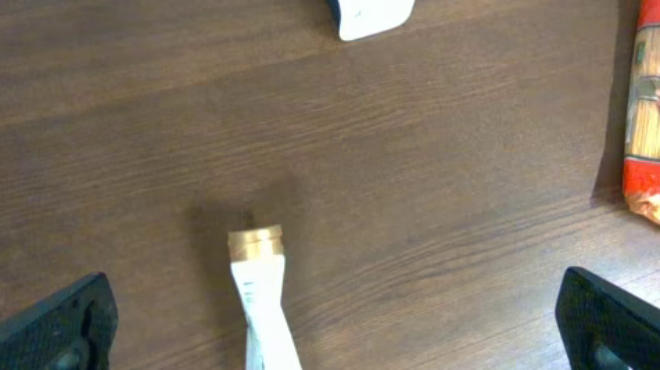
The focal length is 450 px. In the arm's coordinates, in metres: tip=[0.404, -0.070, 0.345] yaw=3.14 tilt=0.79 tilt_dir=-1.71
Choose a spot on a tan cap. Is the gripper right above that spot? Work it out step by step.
Tan cap: at (253, 244)
Where the gripper would land: (285, 290)
Gap right in the picture ≈ -0.031 m
Gap up in the picture ≈ 0.037 m
Picture right, in the arm's axes = (cos(yaw), sin(yaw)) = (cos(3.14), sin(3.14)) = (-1.000, 0.002)
Picture up, in the arm's axes = (-sin(yaw), cos(yaw)) = (-0.002, -1.000)
Move = gap right × picture right + gap up × picture up = -0.031 × (-1.000, 0.002) + 0.037 × (-0.002, -1.000) = (0.031, -0.037) m
Goal = tip + move = (0.404, -0.070) + (0.031, -0.037) = (0.435, -0.107) m
Distance to move = √(0.031² + (-0.037)²) = 0.048 m
Lined up (within 0.02 m)? 0.048 ≥ 0.02, so no
